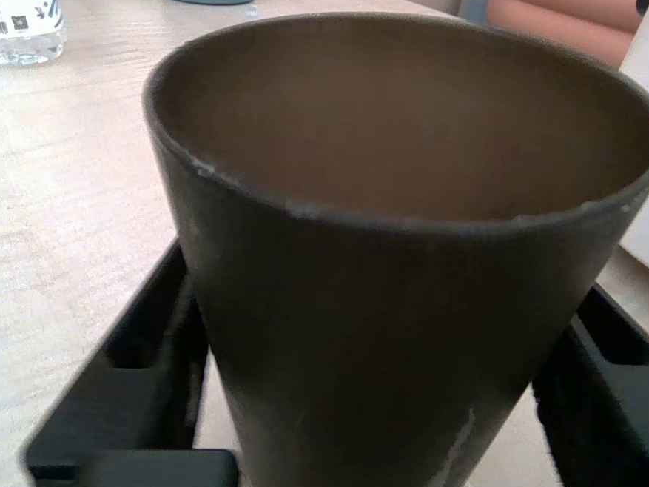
> If I'm looking through this camera, how far away is the surface at [428, 69]? Use a full sentence.
The distance from the camera to the surface at [428, 69] is 4.3 inches.
> Which one is farther, camera-wise: the surface at [92, 287] or the surface at [12, 216]? Use a full sentence.
Of the surface at [92, 287] and the surface at [12, 216], the one sitting further away is the surface at [12, 216].
> How far into the scene is the surface at [1, 243], counting from the camera? Use a full sentence.
Along the camera's viewing axis, the surface at [1, 243] is 9.3 inches out.
> So how far away from us is the surface at [451, 172] in this picture? Use a full sentence.
The surface at [451, 172] is at a depth of 4.6 inches.
> Depth estimate for the surface at [0, 440], please. Use a full sentence.
Relative to the camera, the surface at [0, 440] sits at a depth of 6.0 inches.
> Depth reading at the surface at [98, 83]? Use a full sentence.
The range from the camera to the surface at [98, 83] is 16.8 inches.
> Not the pixel distance, the real one: how far is the surface at [451, 172] from the surface at [428, 69]? Use a full sentence.
The real-world distance between the surface at [451, 172] and the surface at [428, 69] is approximately 1.0 inches.
